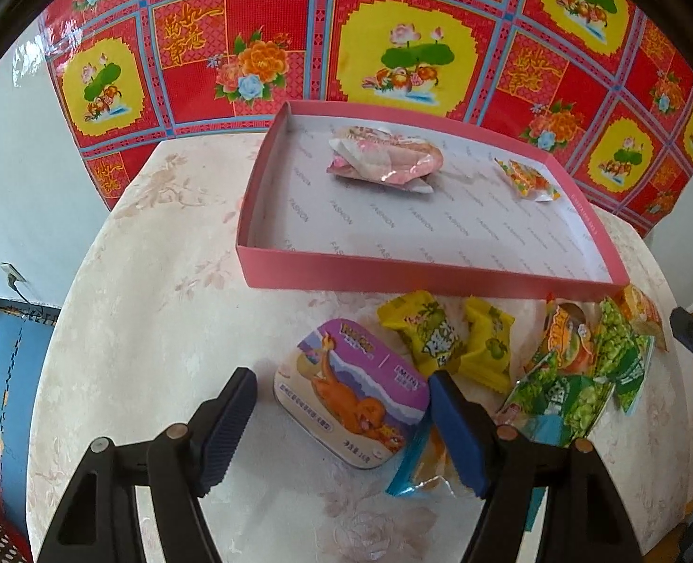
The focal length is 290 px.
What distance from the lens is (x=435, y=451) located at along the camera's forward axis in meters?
0.098

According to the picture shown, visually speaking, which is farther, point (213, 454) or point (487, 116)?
point (487, 116)

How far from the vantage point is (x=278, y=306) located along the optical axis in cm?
13.9

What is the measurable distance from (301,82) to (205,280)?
0.594 ft

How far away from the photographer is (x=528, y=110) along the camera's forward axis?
202 mm

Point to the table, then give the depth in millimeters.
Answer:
(130,333), 117 millimeters

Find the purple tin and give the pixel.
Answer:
[352, 390]

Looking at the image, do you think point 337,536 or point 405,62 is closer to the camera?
point 337,536

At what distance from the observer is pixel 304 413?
99 mm

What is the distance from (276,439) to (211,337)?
0.057 metres

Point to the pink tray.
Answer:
(427, 272)

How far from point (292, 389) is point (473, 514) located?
102mm

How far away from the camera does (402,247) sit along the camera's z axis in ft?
0.550

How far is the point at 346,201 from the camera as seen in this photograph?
0.601 feet

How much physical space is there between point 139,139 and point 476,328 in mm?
339

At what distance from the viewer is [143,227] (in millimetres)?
155

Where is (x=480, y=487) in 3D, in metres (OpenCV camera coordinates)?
(0.035, 0.052, 0.055)

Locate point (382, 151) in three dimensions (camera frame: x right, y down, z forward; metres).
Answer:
(0.022, -0.077, 0.158)

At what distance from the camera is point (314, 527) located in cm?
8.4

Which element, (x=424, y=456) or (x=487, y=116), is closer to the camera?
(x=424, y=456)
